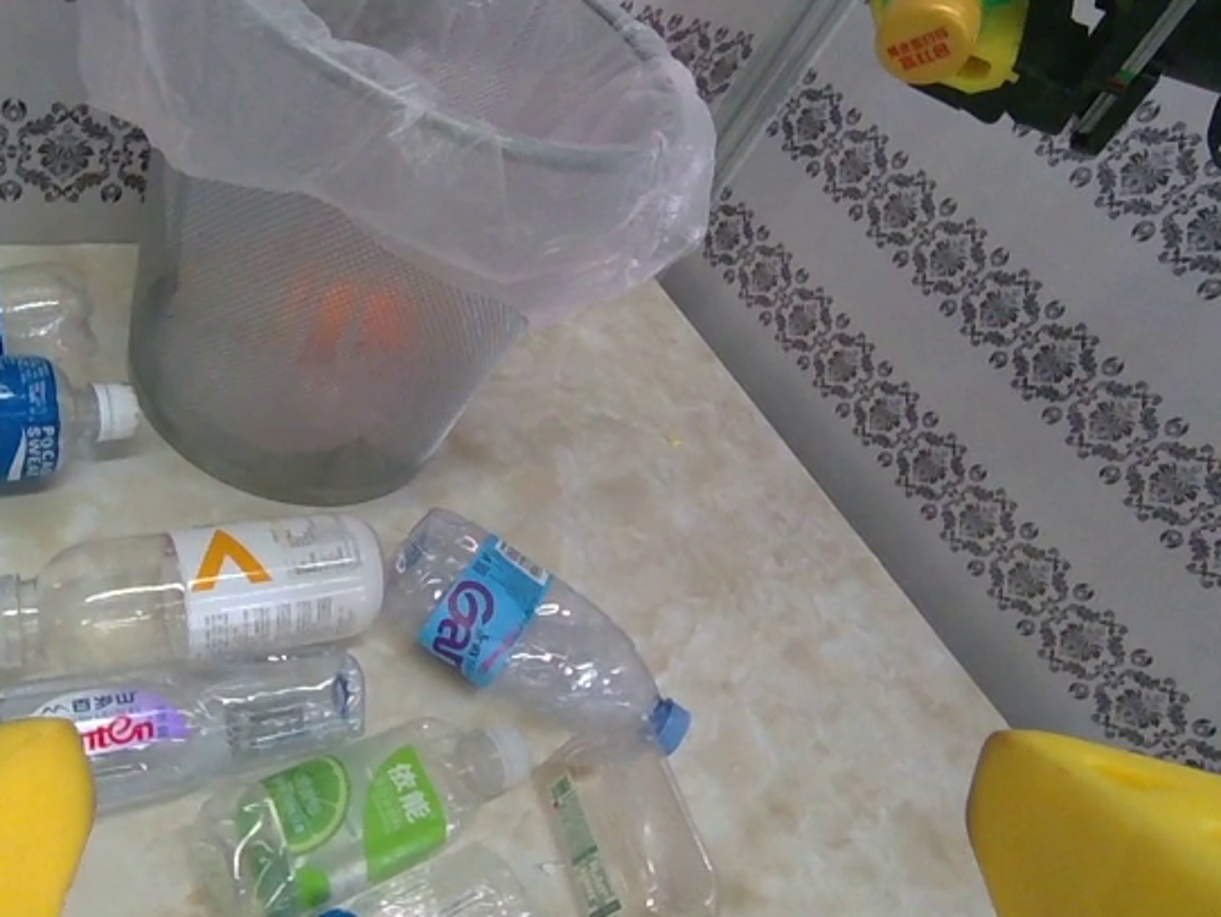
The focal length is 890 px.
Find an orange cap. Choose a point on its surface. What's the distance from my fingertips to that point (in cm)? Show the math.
Where the fingertips would meet: at (531, 770), depth ≈ 9.4 cm
Orange cap: at (931, 21), depth ≈ 26.9 cm
Ahead = object depth − fingertip depth = 26.9 − 9.4 = 17.5 cm
Right of the fingertips ≈ 12.4 cm
Down from the fingertips ≈ -16.5 cm
Distance = √(ahead² + right² + down²) = √(17.5² + 12.4² + (-16.5)²) = 27.1 cm
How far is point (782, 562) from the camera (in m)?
0.712
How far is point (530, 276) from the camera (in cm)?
38.5
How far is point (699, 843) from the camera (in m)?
0.453
